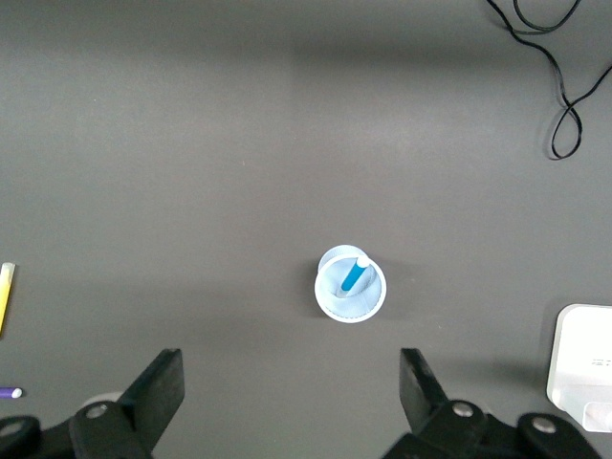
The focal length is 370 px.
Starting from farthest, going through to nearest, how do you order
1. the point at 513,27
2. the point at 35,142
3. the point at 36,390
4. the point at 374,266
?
the point at 36,390
the point at 35,142
the point at 513,27
the point at 374,266

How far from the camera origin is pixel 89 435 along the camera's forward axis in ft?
0.306

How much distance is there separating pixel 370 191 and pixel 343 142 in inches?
3.27

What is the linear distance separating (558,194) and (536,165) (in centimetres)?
5.5

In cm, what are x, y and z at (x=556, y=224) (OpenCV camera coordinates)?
(37.0, -1.0, 54.8)

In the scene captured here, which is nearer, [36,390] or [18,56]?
[18,56]

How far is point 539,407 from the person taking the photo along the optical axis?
1.917 ft

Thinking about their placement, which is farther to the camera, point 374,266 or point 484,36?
point 484,36

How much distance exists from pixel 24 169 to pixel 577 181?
83.3cm

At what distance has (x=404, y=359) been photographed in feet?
0.459

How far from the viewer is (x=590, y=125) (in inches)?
20.84

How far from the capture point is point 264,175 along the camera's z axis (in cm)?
55.3

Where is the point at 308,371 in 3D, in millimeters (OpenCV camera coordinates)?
(0, 224, 589)

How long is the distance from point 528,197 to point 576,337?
0.225m

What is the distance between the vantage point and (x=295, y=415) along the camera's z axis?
60.0 centimetres

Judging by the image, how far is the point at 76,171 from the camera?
0.561 meters

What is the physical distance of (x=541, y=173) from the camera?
540 mm

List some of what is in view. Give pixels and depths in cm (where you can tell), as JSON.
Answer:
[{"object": "blue cup", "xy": [330, 297]}, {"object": "blue marker", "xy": [354, 275], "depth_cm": 51.3}]
